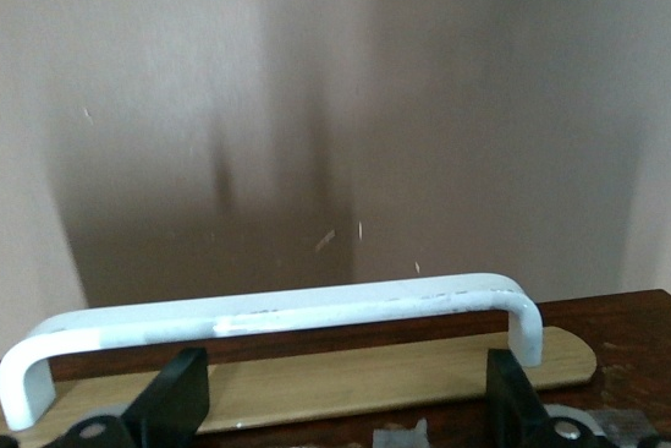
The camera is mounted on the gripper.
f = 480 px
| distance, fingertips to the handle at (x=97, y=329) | 0.079m |
